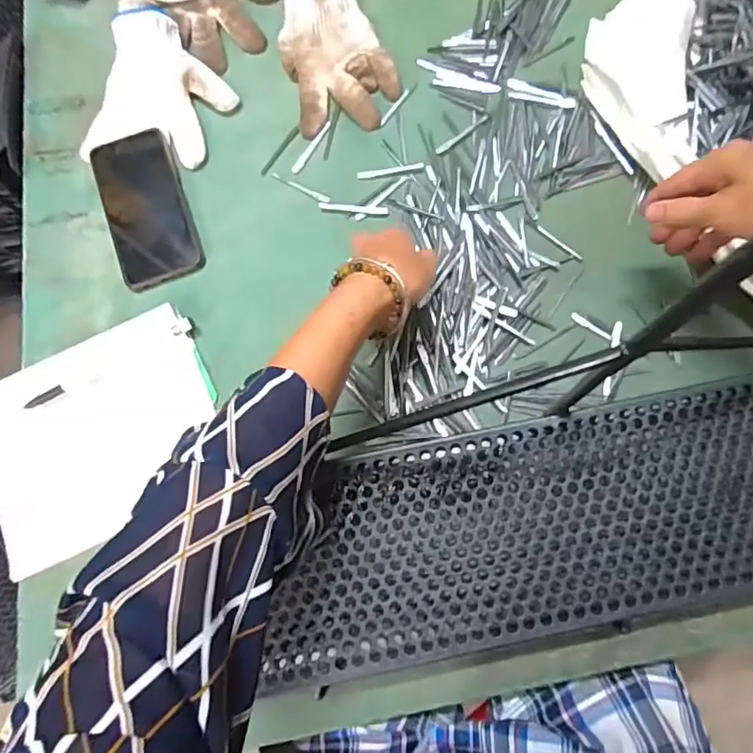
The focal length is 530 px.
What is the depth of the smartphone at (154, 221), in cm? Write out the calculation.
Opposite edges: (124, 138), (169, 282)
Physical size across the view ≈ 14.8 cm
Apparent size = √((169 − 124)² + (282 − 138)²) = 151 px
Distance = focal length × physical size ÷ apparent size = 530 × 14.8 ÷ 151 = 51.9 cm
